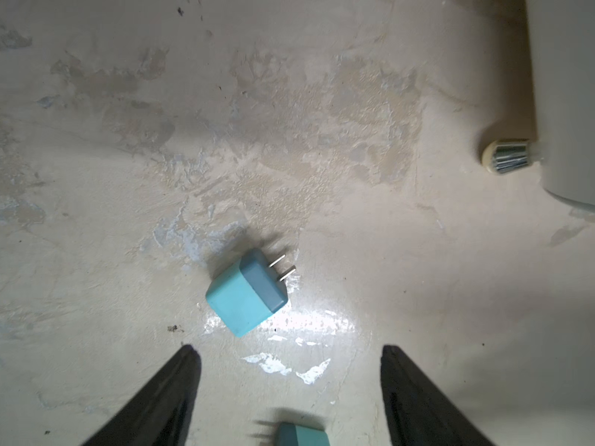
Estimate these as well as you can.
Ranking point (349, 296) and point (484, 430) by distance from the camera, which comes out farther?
point (484, 430)
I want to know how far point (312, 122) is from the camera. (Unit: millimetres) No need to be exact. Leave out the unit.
178
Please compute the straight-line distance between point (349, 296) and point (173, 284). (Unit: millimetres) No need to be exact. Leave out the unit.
139
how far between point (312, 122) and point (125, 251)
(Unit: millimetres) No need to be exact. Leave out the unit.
160
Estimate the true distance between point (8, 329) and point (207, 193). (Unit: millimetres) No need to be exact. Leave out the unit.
172
